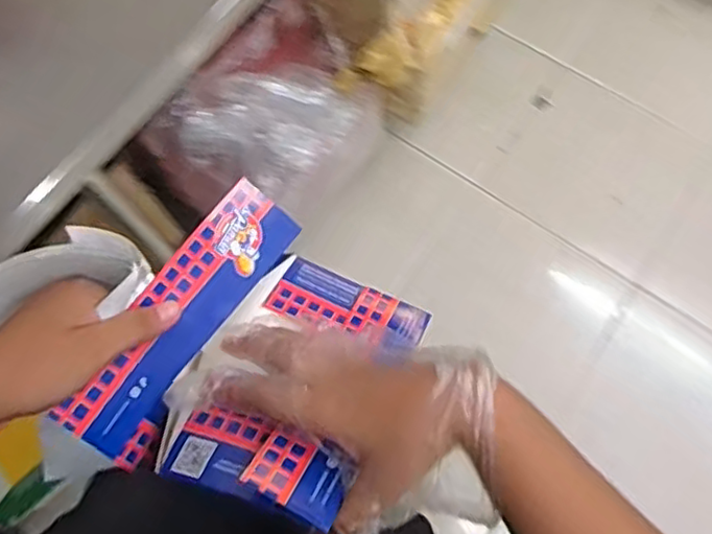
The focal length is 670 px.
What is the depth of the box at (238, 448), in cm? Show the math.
Endpoints: (284, 211), (114, 464)
Actual size ≈ 19.1 cm
Size in pixels = sqrt((284 - 114)^2 + (464 - 211)^2) = 305 px
Distance from the camera = focal length * actual size / size in pixels = 670 * 19.1 / 305 = 42.0 cm
